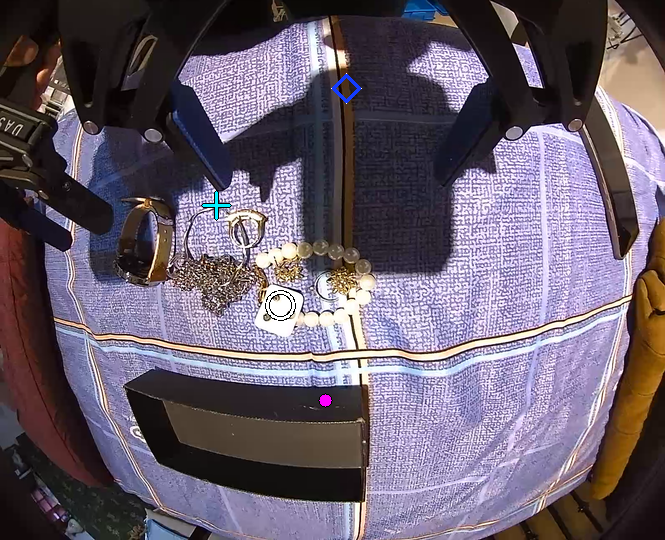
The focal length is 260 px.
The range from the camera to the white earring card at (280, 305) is 17 cm.
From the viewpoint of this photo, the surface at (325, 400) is 15 cm away.
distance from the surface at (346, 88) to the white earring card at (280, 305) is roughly 16 cm
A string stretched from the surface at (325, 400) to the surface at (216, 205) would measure 15 cm.
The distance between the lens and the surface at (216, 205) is 16 cm.
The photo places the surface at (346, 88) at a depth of 15 cm.
